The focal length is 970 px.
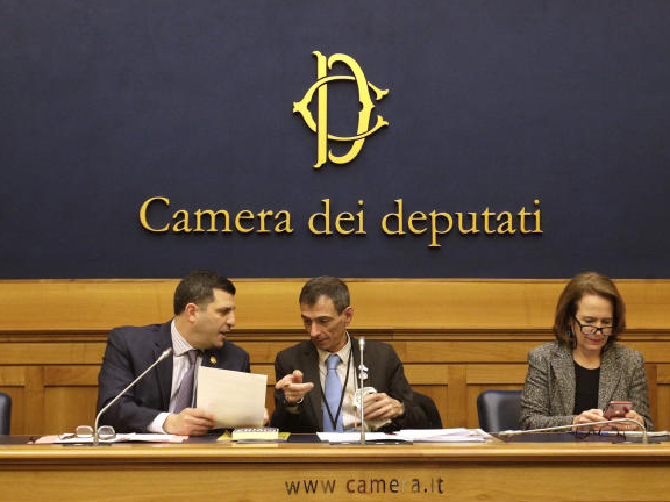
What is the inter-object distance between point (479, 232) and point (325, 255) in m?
0.85

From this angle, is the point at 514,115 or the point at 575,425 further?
the point at 514,115

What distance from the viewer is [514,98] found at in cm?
531

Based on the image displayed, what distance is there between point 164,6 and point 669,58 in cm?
274

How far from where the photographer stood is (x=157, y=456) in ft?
10.0

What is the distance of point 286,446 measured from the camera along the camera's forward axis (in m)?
3.20

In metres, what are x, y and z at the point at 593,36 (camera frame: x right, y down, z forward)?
(1.40, -1.16, 5.33)

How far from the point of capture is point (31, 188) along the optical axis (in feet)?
17.0

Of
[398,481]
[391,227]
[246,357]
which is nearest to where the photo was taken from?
[398,481]

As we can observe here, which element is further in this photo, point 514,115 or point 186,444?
point 514,115

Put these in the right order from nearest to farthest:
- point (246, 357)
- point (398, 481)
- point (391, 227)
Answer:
point (398, 481), point (246, 357), point (391, 227)

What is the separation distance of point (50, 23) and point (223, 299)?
2.09m

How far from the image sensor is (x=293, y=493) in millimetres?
3065

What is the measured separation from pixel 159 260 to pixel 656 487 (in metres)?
2.96

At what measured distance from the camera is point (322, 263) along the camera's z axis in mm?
5240

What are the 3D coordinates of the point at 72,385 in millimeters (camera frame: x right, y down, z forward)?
(-1380, 707, 5070)

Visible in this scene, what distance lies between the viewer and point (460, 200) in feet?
17.3

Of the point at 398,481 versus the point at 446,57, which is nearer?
the point at 398,481

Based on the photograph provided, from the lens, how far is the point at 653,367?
5.16m

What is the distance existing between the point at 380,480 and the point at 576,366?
133 cm

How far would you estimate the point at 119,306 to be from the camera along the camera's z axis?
5122 millimetres

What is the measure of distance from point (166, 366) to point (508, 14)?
2704mm

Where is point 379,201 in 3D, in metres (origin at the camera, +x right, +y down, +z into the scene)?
(0.24, -0.27, 5.27)
